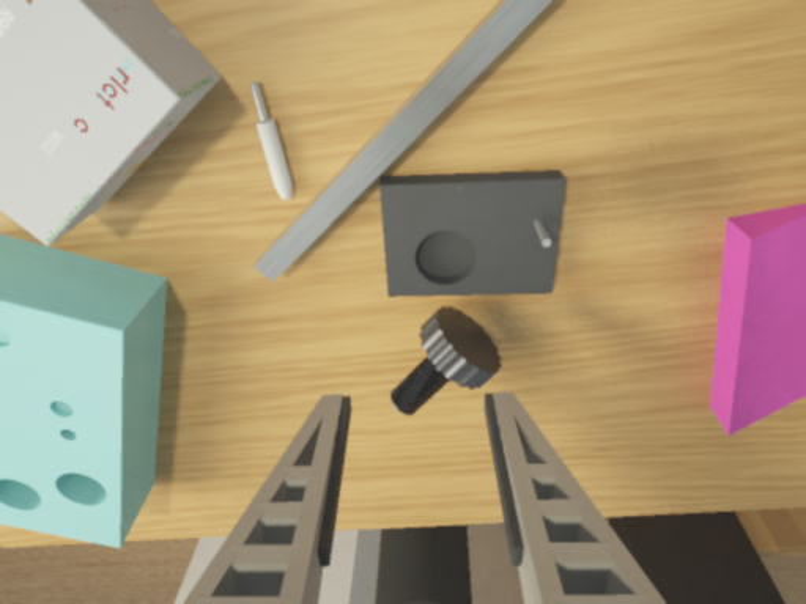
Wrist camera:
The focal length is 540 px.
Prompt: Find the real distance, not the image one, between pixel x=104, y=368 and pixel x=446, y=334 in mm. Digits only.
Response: 180

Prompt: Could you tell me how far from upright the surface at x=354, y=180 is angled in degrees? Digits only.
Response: 90

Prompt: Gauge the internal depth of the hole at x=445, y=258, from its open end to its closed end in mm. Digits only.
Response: 9

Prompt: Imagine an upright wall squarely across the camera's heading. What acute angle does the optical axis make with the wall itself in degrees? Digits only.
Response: 33

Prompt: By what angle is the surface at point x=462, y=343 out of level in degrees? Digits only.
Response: 90

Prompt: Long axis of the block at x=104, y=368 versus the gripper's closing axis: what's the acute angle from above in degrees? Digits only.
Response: 72

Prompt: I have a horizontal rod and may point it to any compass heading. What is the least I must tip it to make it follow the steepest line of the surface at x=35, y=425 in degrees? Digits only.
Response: 0

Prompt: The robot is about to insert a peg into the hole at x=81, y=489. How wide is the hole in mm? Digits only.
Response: 31

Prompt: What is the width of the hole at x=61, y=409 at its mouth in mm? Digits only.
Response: 13

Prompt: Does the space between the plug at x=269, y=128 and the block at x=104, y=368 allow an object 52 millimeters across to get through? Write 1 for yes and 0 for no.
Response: 1

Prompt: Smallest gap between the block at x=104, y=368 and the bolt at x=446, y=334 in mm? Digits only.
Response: 144

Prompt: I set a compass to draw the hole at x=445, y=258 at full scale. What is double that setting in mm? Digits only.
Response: 32

